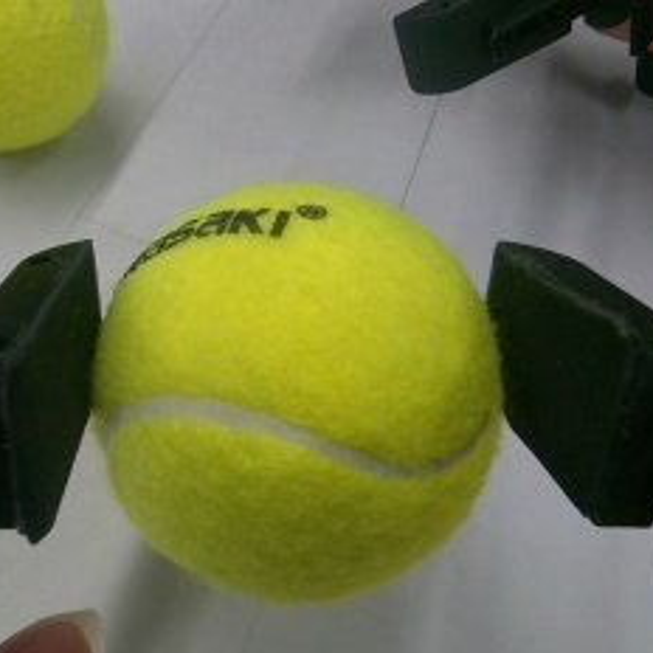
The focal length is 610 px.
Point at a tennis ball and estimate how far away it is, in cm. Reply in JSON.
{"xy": [296, 387], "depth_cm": 7.7}
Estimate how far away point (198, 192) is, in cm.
20.0
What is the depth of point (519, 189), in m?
0.22
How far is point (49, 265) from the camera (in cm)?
9.7
